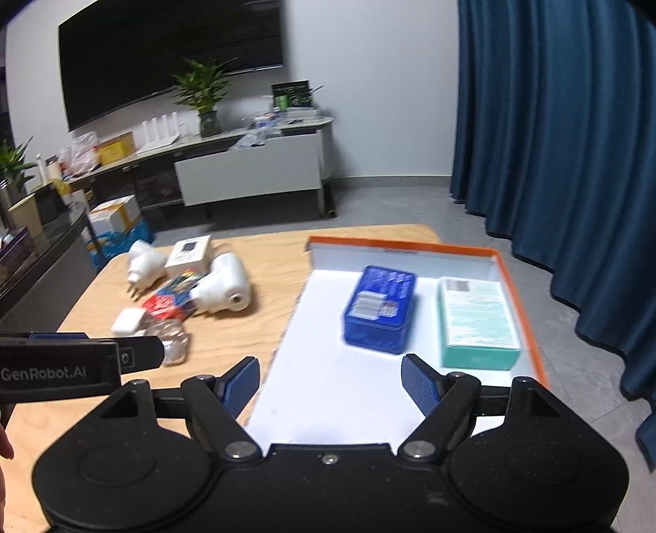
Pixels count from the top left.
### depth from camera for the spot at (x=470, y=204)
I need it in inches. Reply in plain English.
In camera coordinates, the spot at (x=470, y=204) has a depth of 52.6 inches.

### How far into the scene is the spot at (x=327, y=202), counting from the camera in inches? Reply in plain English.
The distance from the camera to the spot at (x=327, y=202) comes out to 56.7 inches.

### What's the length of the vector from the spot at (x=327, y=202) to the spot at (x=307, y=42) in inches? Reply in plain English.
Measured point to point, the spot at (x=327, y=202) and the spot at (x=307, y=42) are 33.6 inches apart.

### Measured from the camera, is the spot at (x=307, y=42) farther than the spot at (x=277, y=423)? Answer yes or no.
yes

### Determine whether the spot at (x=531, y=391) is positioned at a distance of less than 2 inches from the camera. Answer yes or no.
no

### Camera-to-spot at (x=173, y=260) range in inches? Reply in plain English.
The depth of the spot at (x=173, y=260) is 15.2 inches.

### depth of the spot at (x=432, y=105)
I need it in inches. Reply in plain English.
Looking through the camera, the spot at (x=432, y=105) is about 52.9 inches away.

